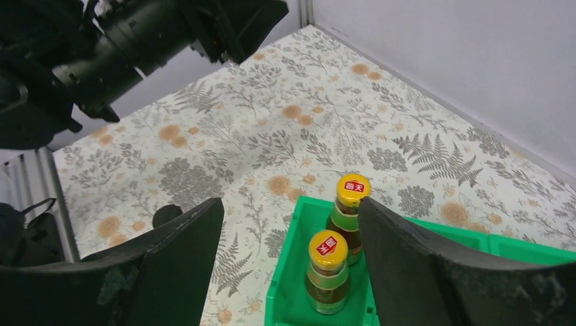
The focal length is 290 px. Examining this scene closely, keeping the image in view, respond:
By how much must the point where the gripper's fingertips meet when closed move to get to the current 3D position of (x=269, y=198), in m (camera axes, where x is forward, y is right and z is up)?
(0.357, -0.036, -0.037)

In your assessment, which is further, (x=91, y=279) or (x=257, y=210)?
(x=257, y=210)

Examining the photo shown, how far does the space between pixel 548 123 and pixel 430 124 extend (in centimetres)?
17.6

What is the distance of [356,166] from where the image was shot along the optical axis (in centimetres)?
52.7

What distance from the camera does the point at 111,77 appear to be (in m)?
0.23

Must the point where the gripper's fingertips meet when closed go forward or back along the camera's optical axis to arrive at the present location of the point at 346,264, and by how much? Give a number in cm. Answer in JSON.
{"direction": "forward", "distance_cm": 11.9}

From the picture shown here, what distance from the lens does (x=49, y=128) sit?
0.24 m

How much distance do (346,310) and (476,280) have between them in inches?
14.80

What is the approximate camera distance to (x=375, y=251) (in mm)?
118

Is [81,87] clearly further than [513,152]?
No

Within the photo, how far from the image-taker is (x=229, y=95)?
2.205ft

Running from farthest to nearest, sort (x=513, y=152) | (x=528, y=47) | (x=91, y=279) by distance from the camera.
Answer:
(x=513, y=152) > (x=528, y=47) > (x=91, y=279)

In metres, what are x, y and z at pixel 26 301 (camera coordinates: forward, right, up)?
(0.044, -0.040, -0.021)

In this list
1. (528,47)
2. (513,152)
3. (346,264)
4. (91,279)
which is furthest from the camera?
(513,152)

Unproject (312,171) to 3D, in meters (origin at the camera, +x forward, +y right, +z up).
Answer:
(0.530, 0.038, -0.009)

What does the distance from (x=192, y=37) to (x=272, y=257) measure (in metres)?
0.32

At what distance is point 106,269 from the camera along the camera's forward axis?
5.9cm

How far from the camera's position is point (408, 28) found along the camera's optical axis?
23.23 inches

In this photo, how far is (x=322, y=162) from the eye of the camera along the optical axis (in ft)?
1.77

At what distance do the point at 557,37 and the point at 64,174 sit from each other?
2.835ft

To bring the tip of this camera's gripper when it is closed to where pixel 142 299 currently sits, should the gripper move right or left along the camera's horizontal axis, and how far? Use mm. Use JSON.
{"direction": "left", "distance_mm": 35}

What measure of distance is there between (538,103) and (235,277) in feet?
1.81

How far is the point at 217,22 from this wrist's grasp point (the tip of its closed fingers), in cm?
17.8

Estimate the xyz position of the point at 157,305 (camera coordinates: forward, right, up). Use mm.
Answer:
(79, -36, -38)

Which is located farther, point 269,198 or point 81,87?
point 269,198

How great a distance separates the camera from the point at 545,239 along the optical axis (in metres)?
0.42

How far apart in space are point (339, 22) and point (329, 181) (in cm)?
46.4
